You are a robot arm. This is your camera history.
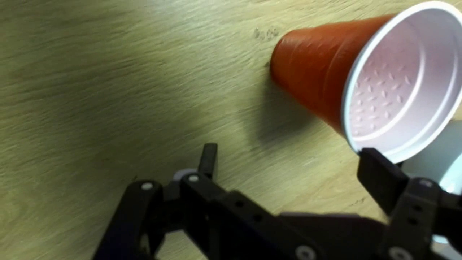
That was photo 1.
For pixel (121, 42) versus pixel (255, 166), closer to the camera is pixel (121, 42).
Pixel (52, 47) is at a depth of 190 mm.
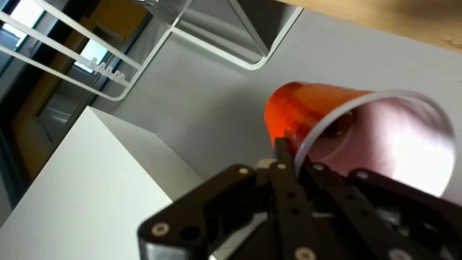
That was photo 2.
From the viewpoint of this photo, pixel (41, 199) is 766 mm away.
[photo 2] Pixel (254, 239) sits 87 mm from the camera.
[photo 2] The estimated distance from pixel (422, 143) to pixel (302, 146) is 85 mm.
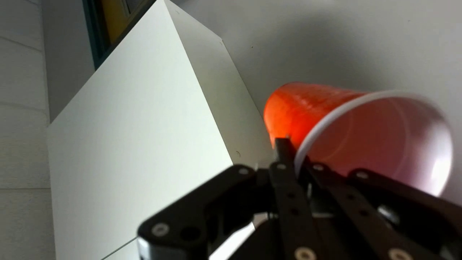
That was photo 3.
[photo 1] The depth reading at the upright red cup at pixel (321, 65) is 166 mm.
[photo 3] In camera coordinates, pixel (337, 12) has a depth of 751 mm.
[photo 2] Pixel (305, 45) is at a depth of 746 mm.
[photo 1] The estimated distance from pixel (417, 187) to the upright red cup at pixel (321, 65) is 87 mm.
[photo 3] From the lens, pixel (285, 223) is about 82 mm away.
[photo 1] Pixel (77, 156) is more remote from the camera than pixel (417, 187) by 110 mm.
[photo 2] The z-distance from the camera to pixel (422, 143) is 164 mm.
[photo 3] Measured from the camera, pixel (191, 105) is 650 mm away.
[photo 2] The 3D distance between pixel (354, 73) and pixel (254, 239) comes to 672 mm.
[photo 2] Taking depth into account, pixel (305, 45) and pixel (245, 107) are 256 mm apart.
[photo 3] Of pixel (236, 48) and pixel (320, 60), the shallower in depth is pixel (320, 60).
